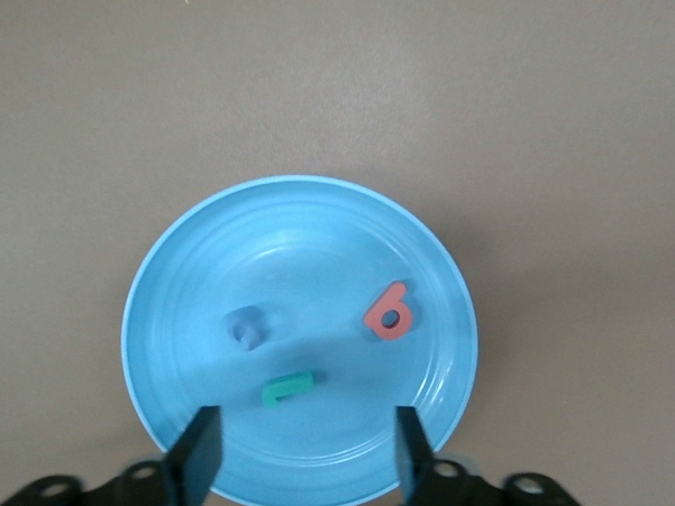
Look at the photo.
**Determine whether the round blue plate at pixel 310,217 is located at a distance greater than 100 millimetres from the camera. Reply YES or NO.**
YES.

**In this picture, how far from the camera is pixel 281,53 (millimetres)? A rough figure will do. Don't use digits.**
Two hundred forty-three millimetres.

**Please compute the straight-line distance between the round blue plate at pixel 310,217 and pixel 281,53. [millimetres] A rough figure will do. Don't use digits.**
Ninety-three millimetres.

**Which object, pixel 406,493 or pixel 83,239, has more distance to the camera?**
Pixel 83,239.

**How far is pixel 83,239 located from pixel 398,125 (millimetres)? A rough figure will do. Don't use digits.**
One hundred ninety-five millimetres.

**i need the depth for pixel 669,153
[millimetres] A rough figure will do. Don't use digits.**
Two hundred fifty-five millimetres.

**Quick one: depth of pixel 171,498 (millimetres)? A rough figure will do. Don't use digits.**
Ninety-six millimetres.

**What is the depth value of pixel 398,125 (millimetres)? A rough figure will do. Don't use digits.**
Two hundred fifty millimetres.

